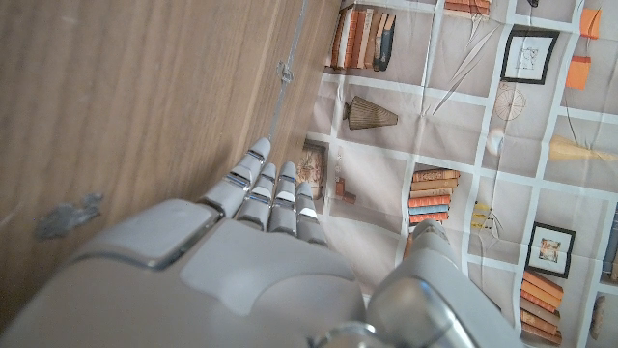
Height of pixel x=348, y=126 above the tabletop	4.0in
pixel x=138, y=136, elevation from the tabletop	0.0in
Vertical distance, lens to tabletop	3.9in
